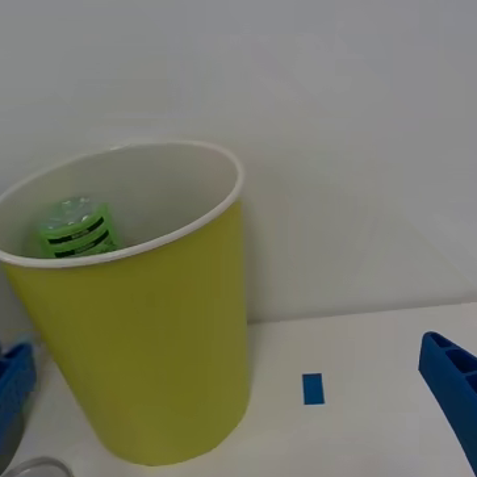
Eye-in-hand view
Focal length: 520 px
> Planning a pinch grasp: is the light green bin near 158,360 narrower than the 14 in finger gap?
yes
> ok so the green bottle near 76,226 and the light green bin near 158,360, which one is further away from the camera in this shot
the green bottle
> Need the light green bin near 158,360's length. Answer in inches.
11 in
